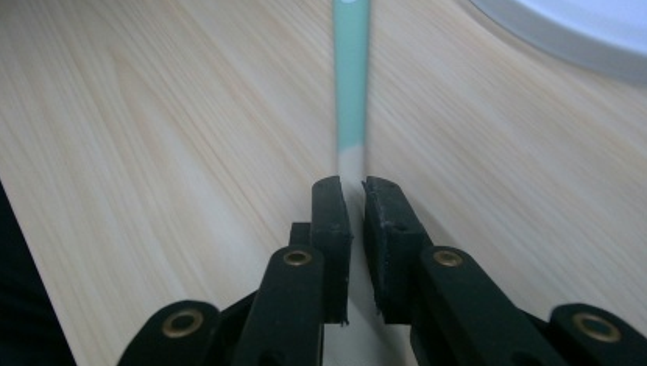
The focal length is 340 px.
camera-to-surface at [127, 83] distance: 14.6 cm
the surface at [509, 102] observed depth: 12.0 cm
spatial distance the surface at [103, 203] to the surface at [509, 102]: 15.6 cm
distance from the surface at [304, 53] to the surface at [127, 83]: 7.9 cm
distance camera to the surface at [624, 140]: 11.1 cm
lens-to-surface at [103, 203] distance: 13.0 cm
